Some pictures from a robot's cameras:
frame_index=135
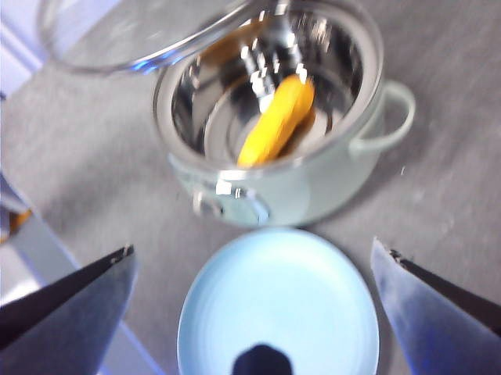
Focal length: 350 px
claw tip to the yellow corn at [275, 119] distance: 27 cm
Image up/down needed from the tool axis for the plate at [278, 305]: down
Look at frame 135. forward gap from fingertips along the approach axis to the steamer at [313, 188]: 19 cm
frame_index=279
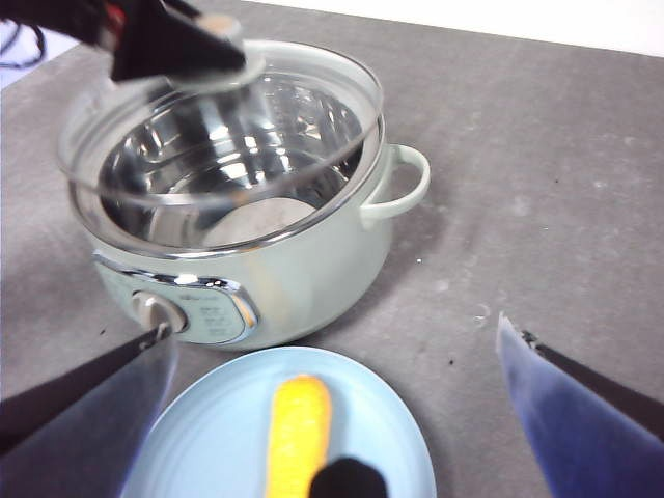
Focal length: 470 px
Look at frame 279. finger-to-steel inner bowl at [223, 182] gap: 36 cm
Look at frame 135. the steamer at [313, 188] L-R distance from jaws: right: 5 cm
